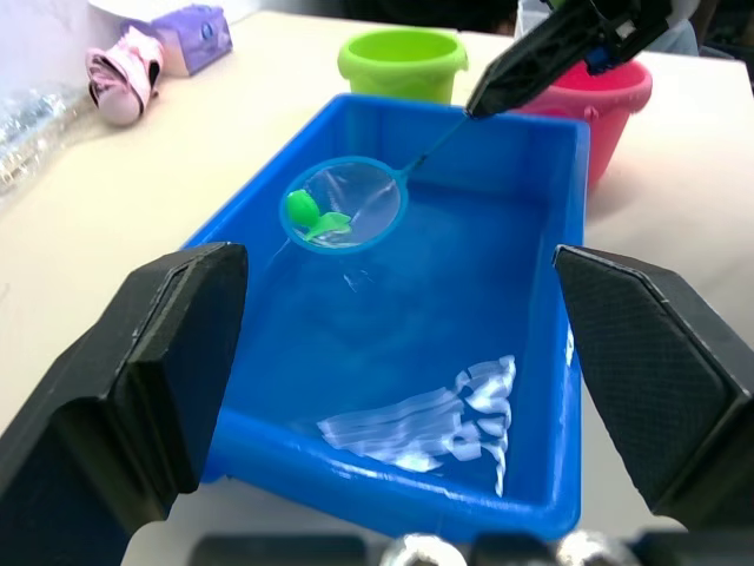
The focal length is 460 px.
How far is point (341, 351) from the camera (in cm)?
25.2
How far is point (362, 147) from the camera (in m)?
0.38
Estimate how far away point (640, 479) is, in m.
0.07
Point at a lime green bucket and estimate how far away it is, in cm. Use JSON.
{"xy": [389, 73], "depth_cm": 36.8}
